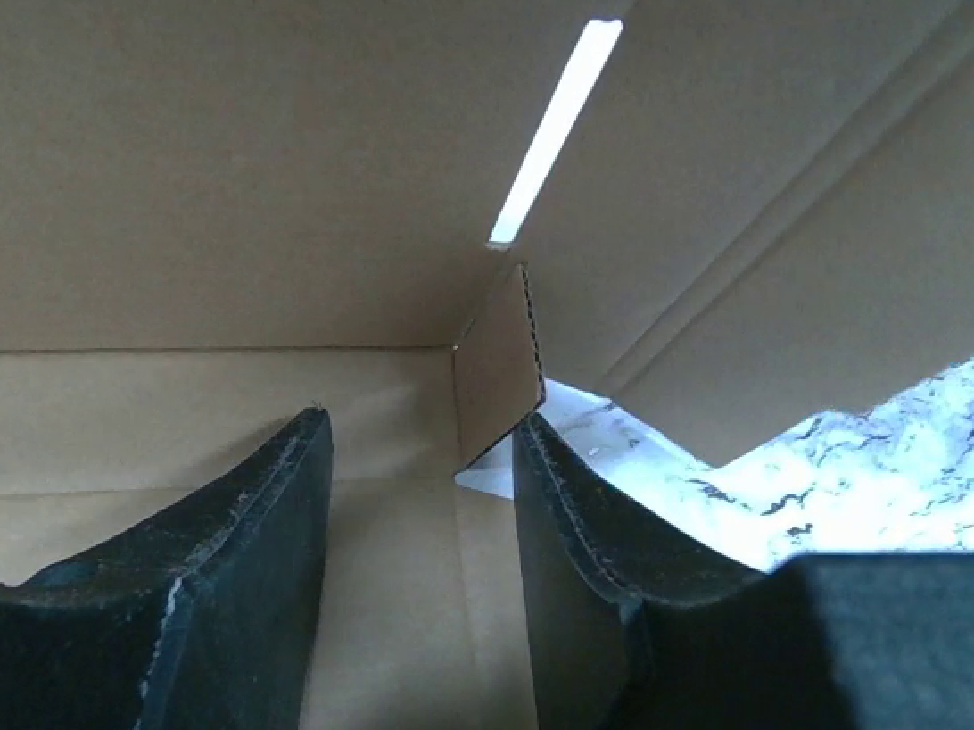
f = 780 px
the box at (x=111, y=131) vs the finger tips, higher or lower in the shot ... higher
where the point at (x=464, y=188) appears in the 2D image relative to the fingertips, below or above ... above
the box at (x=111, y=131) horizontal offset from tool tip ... 4cm left
